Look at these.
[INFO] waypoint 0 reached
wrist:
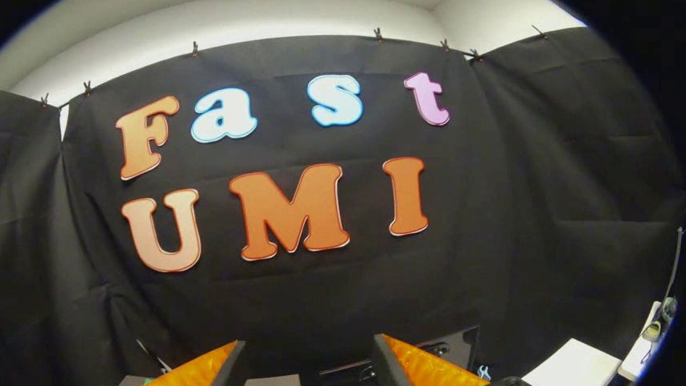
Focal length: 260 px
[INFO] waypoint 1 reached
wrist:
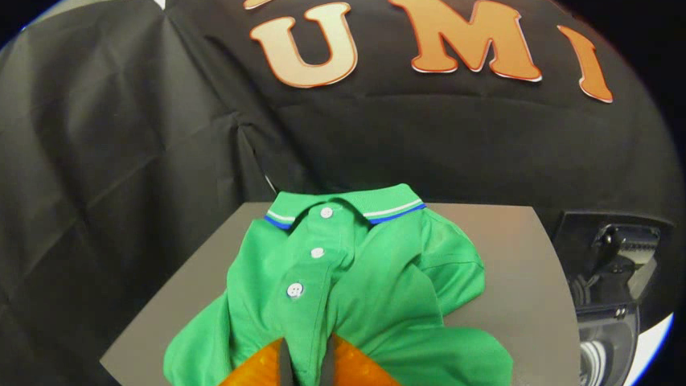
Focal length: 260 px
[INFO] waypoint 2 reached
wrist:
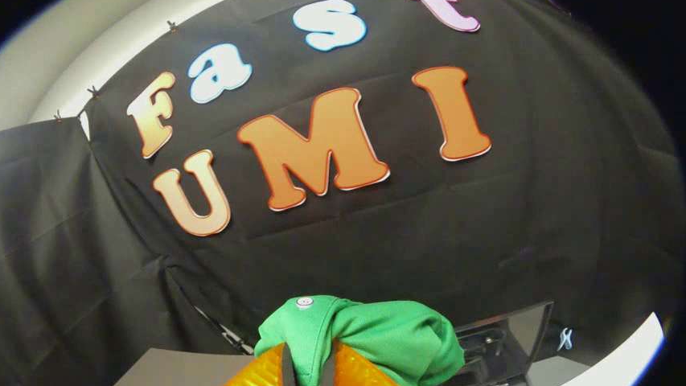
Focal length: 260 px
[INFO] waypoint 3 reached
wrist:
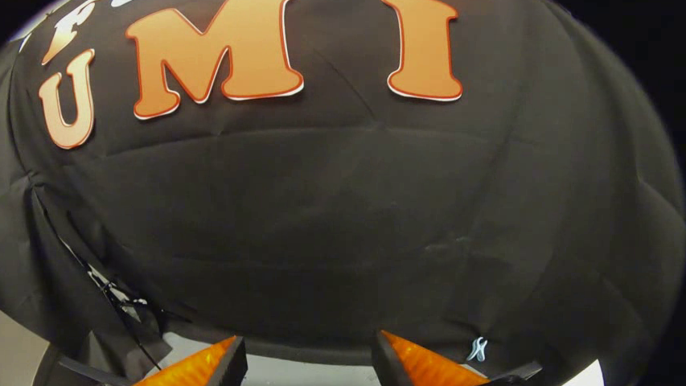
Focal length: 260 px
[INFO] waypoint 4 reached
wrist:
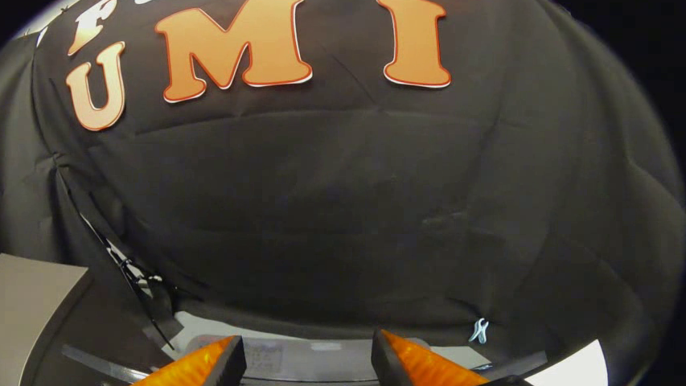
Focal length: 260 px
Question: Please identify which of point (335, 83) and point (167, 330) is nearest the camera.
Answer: Point (335, 83).

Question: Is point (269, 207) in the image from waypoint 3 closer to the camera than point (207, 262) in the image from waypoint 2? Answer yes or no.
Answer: Yes.

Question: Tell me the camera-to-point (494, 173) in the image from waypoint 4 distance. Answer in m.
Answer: 0.638 m.

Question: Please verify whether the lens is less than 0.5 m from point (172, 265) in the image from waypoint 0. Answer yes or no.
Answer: No.

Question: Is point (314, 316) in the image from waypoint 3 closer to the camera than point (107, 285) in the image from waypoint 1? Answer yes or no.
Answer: No.

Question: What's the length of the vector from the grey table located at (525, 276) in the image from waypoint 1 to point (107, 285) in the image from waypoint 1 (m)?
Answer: 0.807 m.

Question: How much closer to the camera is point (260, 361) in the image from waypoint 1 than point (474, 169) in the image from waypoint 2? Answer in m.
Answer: 0.621 m.

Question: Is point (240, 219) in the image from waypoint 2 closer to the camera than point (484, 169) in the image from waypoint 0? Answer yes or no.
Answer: Yes.

